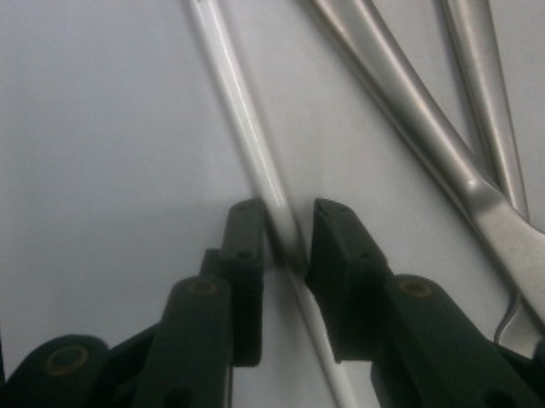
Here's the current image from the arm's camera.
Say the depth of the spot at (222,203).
11 cm
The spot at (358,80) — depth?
11 cm
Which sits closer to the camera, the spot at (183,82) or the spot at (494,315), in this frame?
the spot at (183,82)
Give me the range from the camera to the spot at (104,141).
10 cm
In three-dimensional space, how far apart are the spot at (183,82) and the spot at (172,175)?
3 cm
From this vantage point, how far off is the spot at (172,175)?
11 cm
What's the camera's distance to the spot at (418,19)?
11 cm
